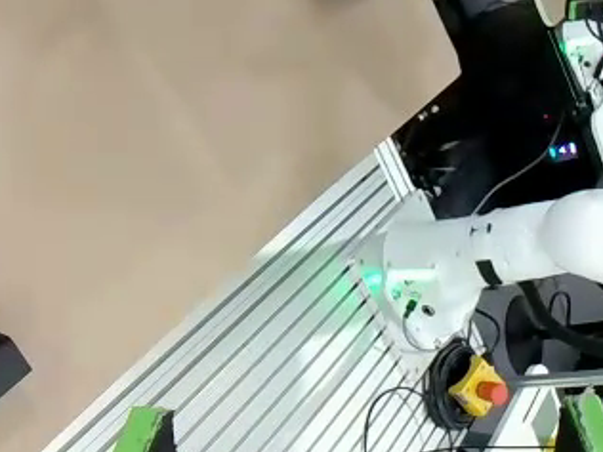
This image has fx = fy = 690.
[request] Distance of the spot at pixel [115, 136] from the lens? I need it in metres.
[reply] 0.604
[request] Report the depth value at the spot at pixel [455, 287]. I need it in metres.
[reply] 1.018
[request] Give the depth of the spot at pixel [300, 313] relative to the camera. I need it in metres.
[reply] 0.941
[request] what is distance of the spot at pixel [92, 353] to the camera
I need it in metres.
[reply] 0.551
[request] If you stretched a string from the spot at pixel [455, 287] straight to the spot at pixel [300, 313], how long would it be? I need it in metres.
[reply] 0.246
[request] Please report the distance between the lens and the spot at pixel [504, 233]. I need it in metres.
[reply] 0.948
